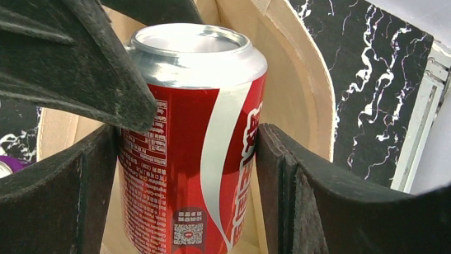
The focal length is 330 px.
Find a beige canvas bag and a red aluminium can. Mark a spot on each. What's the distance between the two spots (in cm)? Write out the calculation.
Beige canvas bag: at (293, 56), depth ≈ 23.7 cm
Red aluminium can: at (190, 98), depth ≈ 11.2 cm
Difference in the image plane ≈ 7.4 cm
Depth difference = 23.7 - 11.2 = 12.5 cm
Total distance = √(difference in the image plane² + depth difference²) = √(7.4² + 12.5²) = 14.5 cm
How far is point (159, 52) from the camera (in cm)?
11.5
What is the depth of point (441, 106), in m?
0.572
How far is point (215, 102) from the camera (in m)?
0.115
